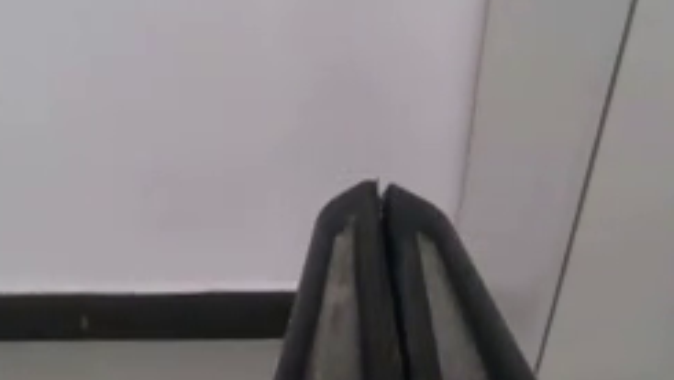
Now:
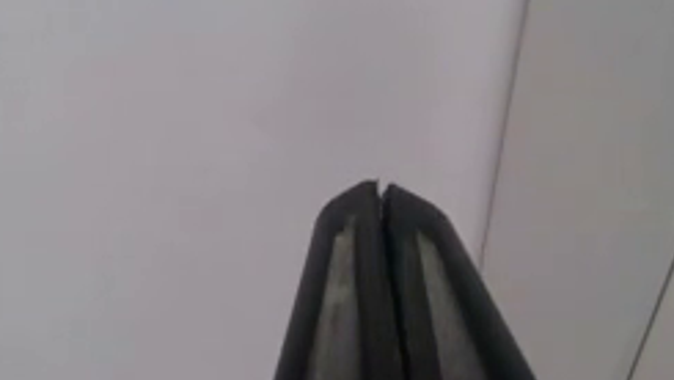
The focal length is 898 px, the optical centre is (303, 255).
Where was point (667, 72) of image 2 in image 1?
out of view
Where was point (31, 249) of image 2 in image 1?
[26, 36]
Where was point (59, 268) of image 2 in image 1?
[53, 61]
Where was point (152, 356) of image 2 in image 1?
[148, 169]
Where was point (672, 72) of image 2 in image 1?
out of view
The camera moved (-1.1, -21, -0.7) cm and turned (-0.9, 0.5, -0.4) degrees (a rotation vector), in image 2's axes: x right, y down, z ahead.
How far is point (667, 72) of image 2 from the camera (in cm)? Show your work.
In image 1: out of view, so can't triangulate
Depth ~ 42.5 cm
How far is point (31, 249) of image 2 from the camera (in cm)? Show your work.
In image 1: (26, 36)
Lens distortion: small
Without the rotation = (26, 36) rotated by (0.9, -0.5, 0.4) degrees = (18, 18)
Shift in y = 18 - 249 = -231 px
Pixels from centre = 18 - 255 = -237 px
Depth = (focal length * move down - pixels from centre * move ahead) / shift = (898 * (-21) - (-237) * (-0.7)) / (-231) = (-18858 - 165.9) / (-231) = -19023.9 / (-231) = 82.4 cm
